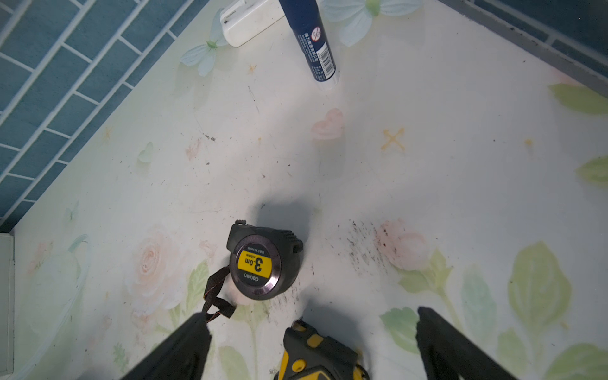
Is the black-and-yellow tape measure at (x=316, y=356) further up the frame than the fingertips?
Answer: no
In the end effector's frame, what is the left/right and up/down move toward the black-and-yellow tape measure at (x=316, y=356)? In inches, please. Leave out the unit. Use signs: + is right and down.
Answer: (0.2, 3.0)
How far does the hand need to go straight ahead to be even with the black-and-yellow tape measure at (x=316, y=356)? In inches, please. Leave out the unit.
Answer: 1.1
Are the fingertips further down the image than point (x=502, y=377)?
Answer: no
